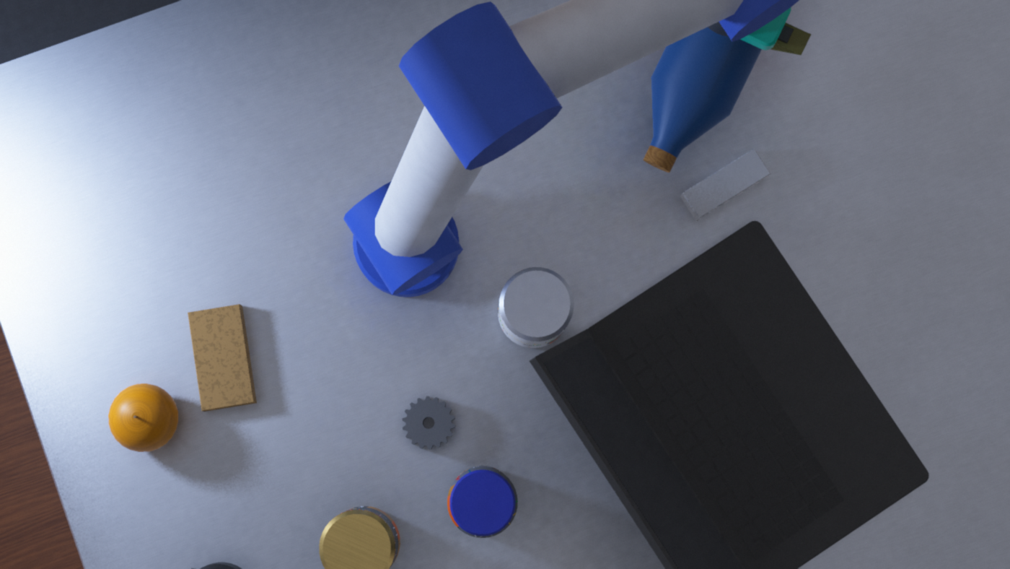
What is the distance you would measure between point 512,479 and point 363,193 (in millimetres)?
340

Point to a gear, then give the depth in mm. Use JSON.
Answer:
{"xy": [419, 417], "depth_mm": 1663}

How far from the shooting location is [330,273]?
1700mm

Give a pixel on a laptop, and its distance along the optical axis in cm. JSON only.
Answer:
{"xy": [731, 414], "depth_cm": 167.9}

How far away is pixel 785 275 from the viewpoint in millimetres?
1696

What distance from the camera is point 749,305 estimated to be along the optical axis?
66.61 inches

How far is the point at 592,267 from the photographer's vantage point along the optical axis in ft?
5.595

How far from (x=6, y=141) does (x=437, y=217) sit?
21.78 inches

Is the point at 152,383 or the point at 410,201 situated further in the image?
the point at 152,383

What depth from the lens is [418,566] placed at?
1670mm

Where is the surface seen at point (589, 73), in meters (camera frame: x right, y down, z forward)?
(0.063, -0.159, 1.214)

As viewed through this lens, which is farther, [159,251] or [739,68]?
[159,251]

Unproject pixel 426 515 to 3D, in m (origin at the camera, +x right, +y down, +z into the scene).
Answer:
(-0.081, 0.240, 1.676)

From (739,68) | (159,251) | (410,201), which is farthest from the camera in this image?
(159,251)

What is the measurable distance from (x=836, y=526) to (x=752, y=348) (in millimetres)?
202

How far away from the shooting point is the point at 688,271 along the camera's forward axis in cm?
169.4

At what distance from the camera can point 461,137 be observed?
115.3cm

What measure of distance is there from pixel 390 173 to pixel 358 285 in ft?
0.407

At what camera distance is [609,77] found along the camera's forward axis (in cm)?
172.7
